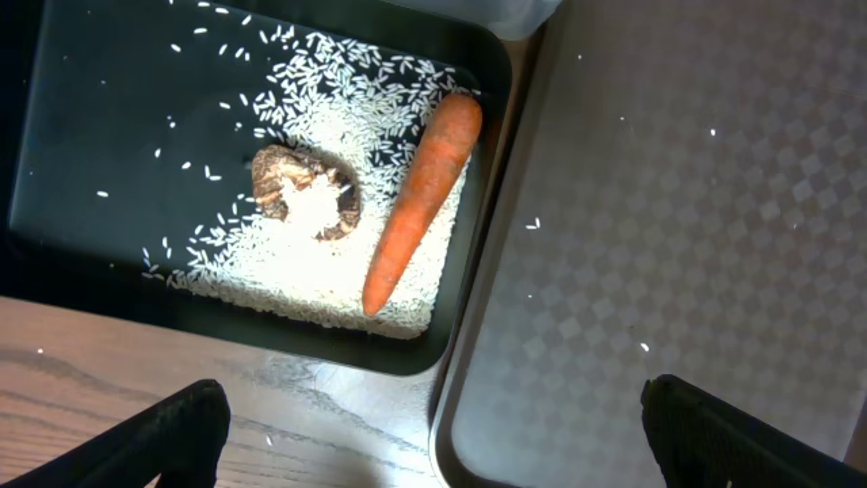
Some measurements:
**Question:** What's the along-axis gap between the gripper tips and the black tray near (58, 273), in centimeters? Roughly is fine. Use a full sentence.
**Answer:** The along-axis distance from the fingertips to the black tray near (58, 273) works out to 15cm.

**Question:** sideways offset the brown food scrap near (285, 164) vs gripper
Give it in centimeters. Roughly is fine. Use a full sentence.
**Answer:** The lateral move that lines the hand up with the brown food scrap near (285, 164) is 8cm left.

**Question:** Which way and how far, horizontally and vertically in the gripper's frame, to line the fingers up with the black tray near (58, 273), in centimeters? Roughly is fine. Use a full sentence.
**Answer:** To center the black tray near (58, 273) on the tool axis, the gripper moves 22cm left and 5cm down.

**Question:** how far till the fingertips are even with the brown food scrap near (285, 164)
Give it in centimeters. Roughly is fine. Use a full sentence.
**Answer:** The approach-axis offset between the TCP and the brown food scrap near (285, 164) is 16cm.

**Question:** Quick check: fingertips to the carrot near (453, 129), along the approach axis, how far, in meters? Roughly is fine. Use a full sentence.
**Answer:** Measured along the approach axis, the fingertips are short of the carrot near (453, 129) by 0.16m.

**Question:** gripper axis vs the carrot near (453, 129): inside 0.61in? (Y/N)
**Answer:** N.

